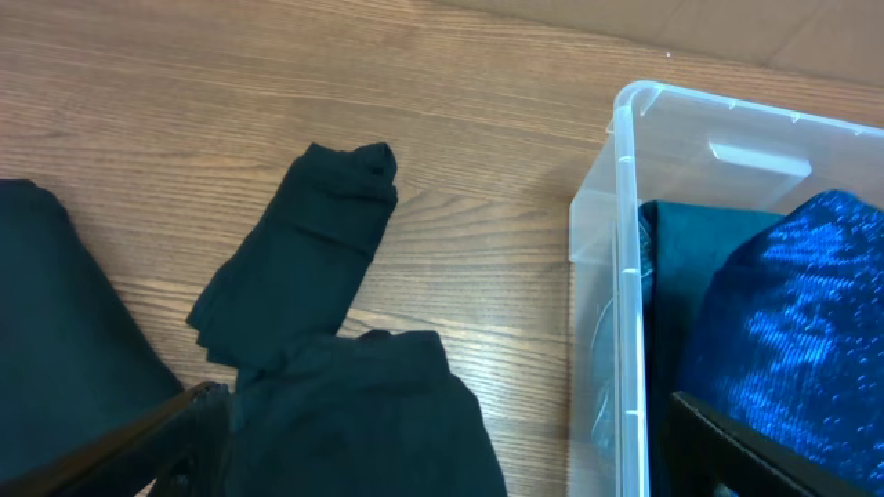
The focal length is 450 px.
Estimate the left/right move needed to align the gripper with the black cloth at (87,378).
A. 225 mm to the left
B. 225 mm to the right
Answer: A.
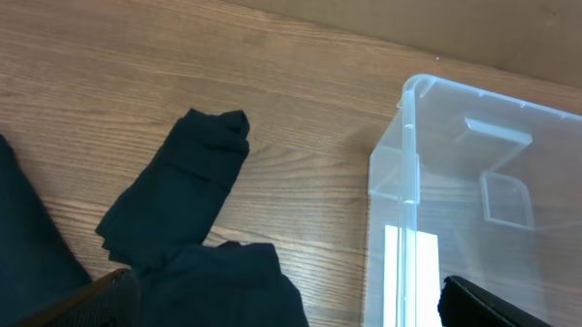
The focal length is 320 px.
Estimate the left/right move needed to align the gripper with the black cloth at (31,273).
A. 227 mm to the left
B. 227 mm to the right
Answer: A.
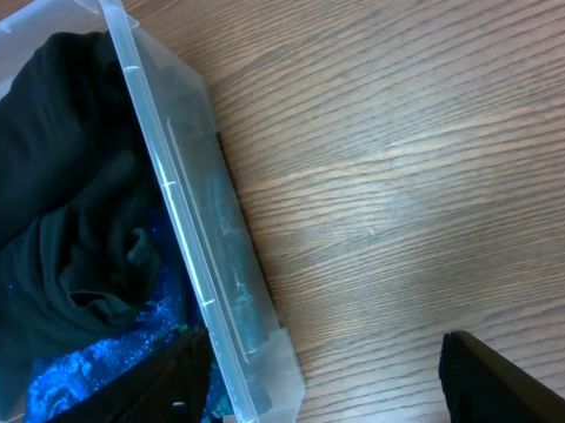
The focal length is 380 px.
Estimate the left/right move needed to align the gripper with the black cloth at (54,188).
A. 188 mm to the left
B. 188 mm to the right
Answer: A.
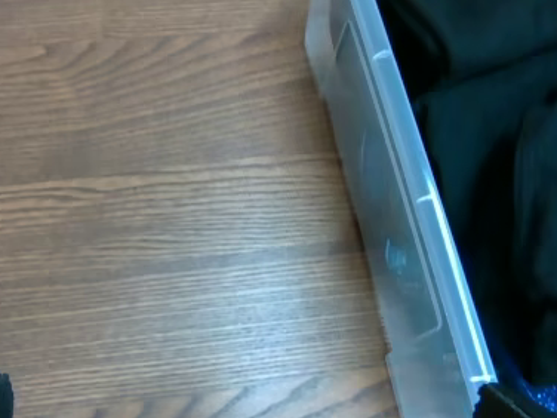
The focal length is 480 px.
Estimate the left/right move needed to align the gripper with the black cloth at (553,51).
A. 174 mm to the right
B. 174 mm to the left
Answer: A.
